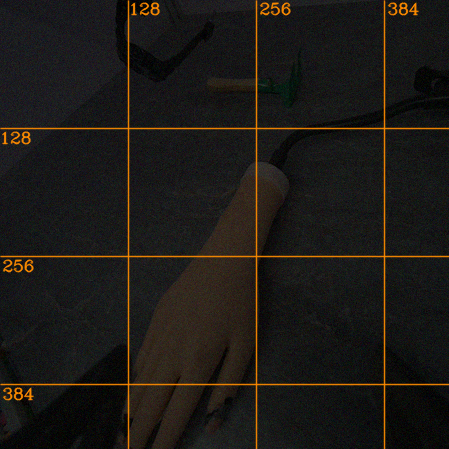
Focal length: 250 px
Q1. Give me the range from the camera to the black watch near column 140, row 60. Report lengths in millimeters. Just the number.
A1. 293

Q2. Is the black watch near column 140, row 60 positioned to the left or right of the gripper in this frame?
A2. left

